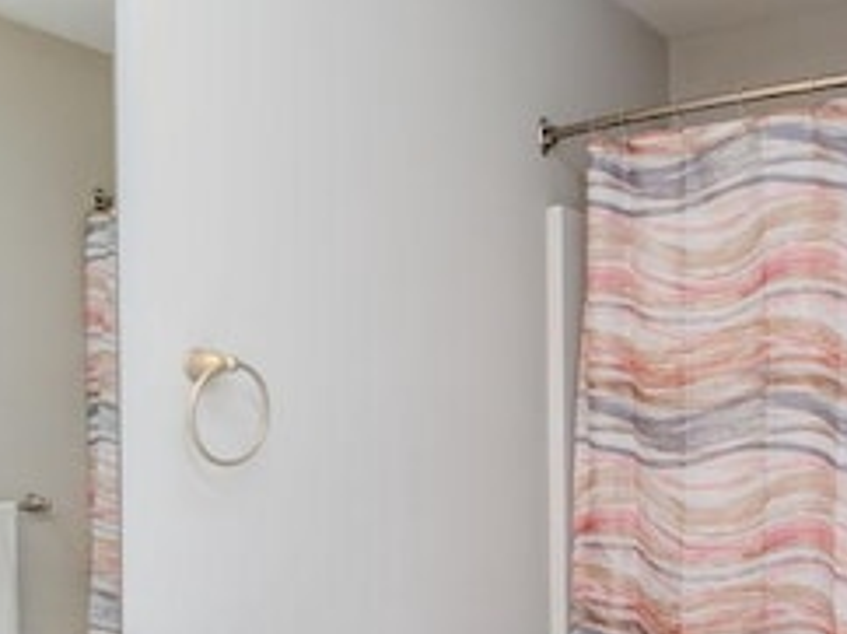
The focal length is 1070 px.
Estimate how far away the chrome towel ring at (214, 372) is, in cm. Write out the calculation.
Opposite edges: (225, 352), (225, 468)
Physical size: about 16.8 cm
Size in pixels = 468 - 352 = 116 px
Depth = focal length * physical size / size in pixels = 1070 * 16.8 / 116 = 155.0 cm
